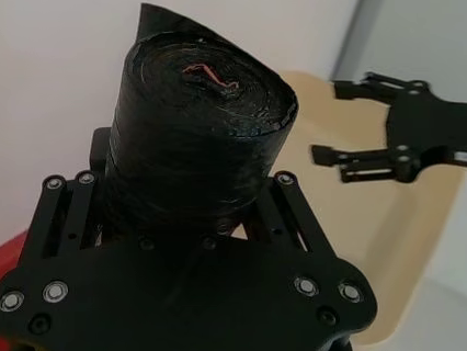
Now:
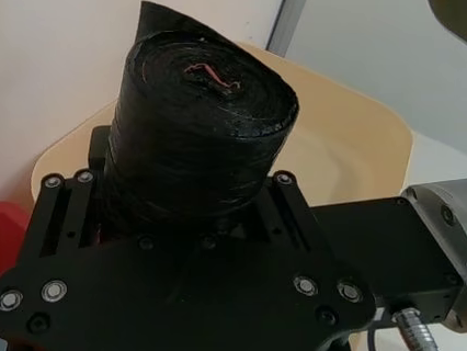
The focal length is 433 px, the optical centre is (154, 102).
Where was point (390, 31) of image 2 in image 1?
[456, 65]
